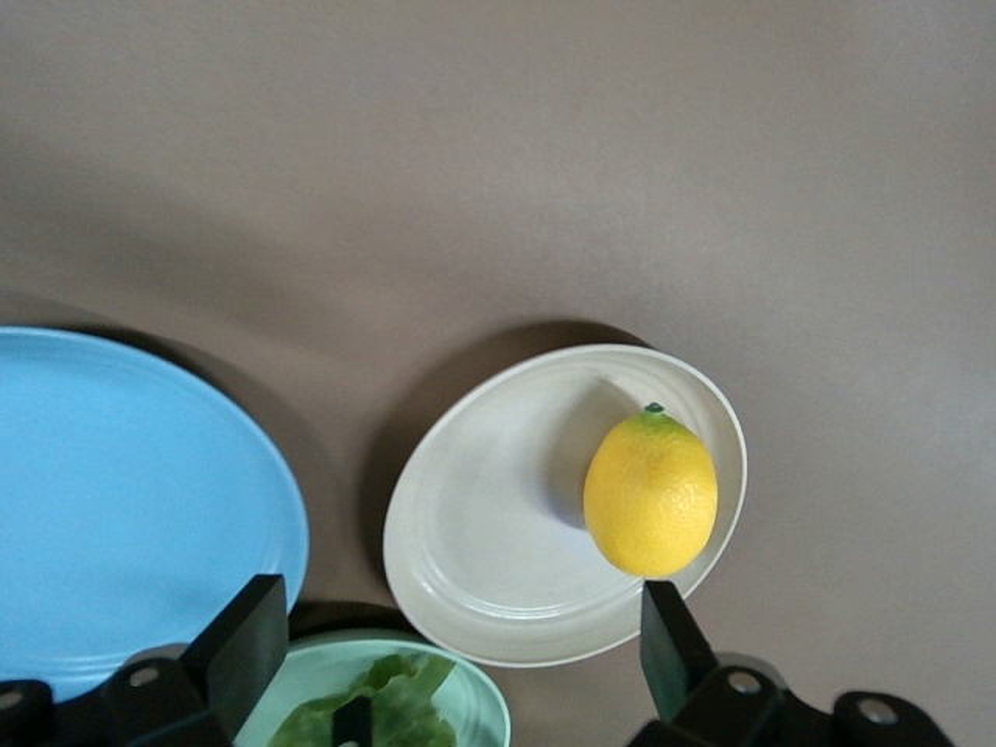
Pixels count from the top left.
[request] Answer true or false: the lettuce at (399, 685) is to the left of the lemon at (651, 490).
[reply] true
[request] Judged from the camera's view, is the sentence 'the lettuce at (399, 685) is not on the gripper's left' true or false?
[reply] false
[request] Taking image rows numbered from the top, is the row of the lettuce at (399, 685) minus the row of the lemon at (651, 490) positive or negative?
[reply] positive
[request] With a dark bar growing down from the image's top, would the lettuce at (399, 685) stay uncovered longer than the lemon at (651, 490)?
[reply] yes
